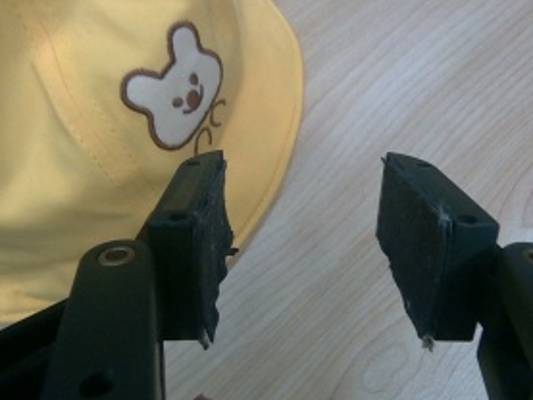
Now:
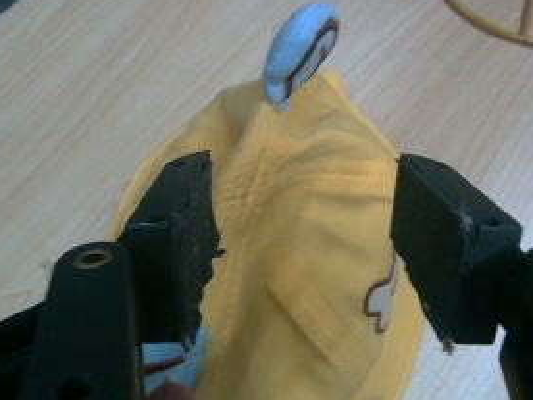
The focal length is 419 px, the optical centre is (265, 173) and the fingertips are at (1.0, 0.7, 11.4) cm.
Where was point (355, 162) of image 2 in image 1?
out of view
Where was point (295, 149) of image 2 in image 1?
out of view
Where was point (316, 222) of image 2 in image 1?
[94, 3]
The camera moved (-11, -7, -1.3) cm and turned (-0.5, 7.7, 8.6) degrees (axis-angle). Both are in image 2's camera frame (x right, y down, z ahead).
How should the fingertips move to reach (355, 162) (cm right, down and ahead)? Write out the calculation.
In image 1: out of view, so can't triangulate
Depth ≈ 15.5 cm
Right of the camera = (x - centre x) × depth / focal length = (355 - 265) × 15.5 / 419 = 3.3 cm
Down from the camera = (y - centre y) × depth / focal length = (162 - 173) × 15.5 / 419 = -0.4 cm
From the fingertips = (right, down, depth) - fingertips = (3.3, -0.4, 15.5) - (1.0, 0.7, 11.4) = (2.3, -1.1, 4.1) cm
Would closing now pinch that exact spot? no
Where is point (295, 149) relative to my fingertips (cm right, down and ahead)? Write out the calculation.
In image 1: out of view, so can't triangulate
Depth ≈ 15.4 cm
Right of the camera = (x - centre x) × depth / focal length = (295 - 265) × 15.4 / 419 = 1.1 cm
Down from the camera = (y - centre y) × depth / focal length = (149 - 173) × 15.4 / 419 = -0.9 cm
From the fingertips = (right, down, depth) - fingertips = (1.1, -0.9, 15.4) - (1.0, 0.7, 11.4) = (0.1, -1.6, 4.0) cm
Would closing now pinch that exact spot? no
